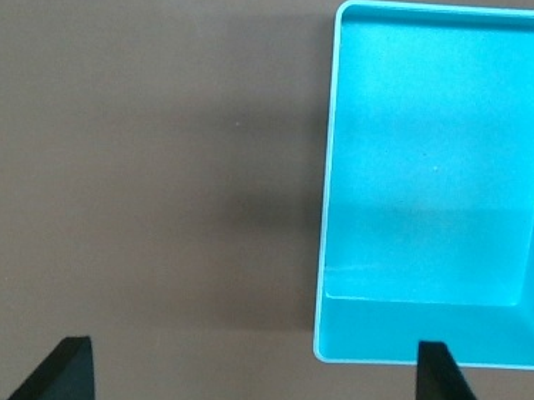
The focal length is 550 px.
Aiming the tool tip at the turquoise bin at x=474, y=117 without moving forward requires 19 centimetres right and 5 centimetres up.
The axial distance from the jaws to the turquoise bin is 39 centimetres.
